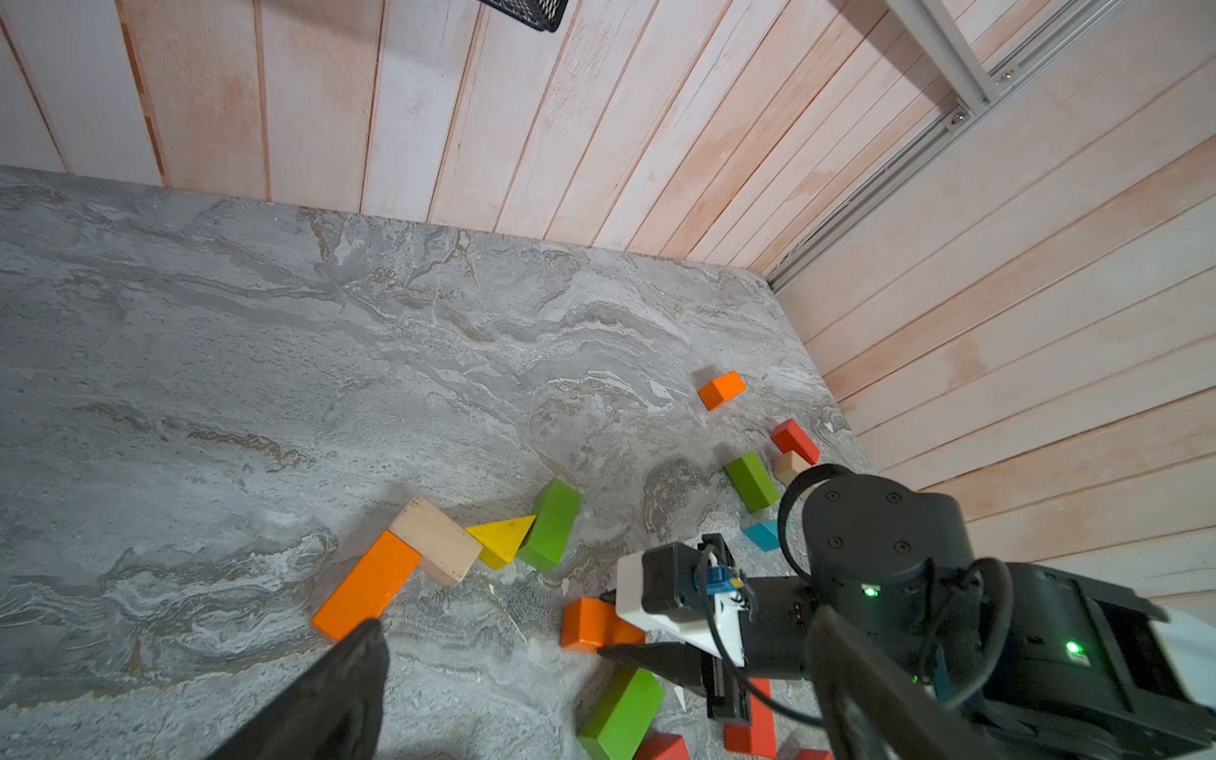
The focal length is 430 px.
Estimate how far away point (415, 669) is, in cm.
27.1
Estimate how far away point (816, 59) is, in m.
0.479
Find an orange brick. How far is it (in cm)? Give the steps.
Pixel: (373, 581)
Edge pixels: (348, 575), (386, 606)
Apparent span = sqrt((386 - 348)^2 + (606 - 575)^2) = 49 px
Physical span: about 2.8 cm
Distance = focal length * physical span / apparent span = 430 * 2.8 / 49 = 24.6 cm
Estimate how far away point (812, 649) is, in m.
0.091
